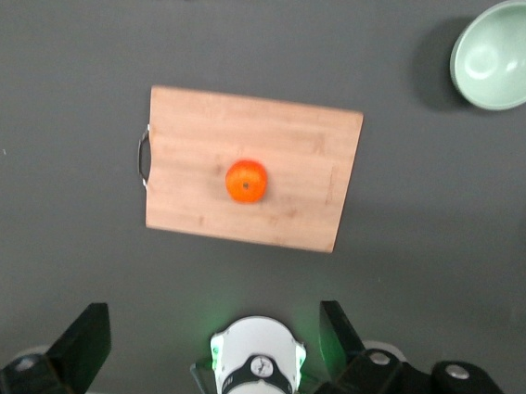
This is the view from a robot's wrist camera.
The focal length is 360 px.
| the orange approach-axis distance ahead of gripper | 0.376 m |
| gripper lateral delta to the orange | 0.023 m right |
